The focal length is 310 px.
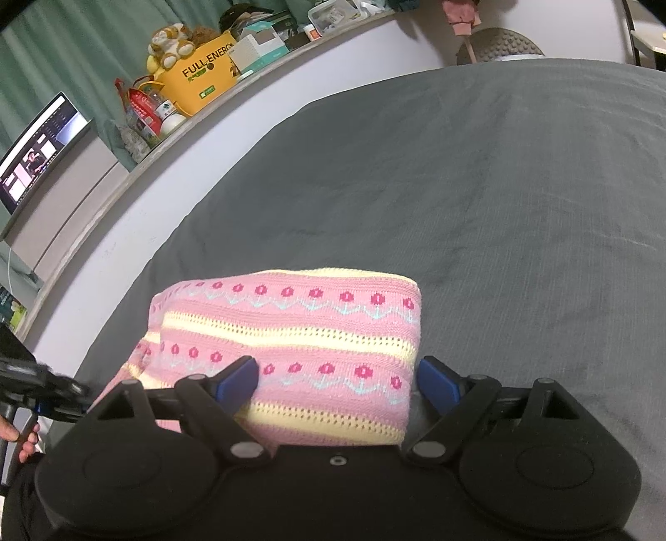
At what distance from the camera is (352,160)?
1.130 feet

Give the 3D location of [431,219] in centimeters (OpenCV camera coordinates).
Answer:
(6.7, -4.9, 21.4)

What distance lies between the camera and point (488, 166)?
0.725 feet

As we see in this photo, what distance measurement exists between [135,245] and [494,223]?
0.590 metres

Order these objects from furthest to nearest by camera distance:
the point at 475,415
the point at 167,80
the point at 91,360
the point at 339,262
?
1. the point at 167,80
2. the point at 91,360
3. the point at 339,262
4. the point at 475,415

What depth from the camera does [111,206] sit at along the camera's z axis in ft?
1.418

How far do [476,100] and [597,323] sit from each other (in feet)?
1.074

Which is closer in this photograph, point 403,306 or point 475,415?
point 475,415

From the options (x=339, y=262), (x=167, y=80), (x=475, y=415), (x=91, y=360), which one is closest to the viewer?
(x=475, y=415)

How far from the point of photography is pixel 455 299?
163 mm

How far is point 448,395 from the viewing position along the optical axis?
9.7 centimetres

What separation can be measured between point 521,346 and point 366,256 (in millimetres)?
128

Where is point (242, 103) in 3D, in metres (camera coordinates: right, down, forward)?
(-0.224, -0.423, 0.597)

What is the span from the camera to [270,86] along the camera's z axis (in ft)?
2.079

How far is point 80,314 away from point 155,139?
642 millimetres

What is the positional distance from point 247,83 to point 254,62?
0.342m

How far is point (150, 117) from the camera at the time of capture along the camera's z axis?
74.8cm

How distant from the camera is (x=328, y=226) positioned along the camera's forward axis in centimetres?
27.5

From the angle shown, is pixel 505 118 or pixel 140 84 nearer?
pixel 505 118

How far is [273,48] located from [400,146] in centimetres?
81.7

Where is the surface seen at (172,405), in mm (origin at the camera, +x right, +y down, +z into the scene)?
(-50, 35, 78)

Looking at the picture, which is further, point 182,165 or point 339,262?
point 182,165

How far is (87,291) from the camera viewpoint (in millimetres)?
439
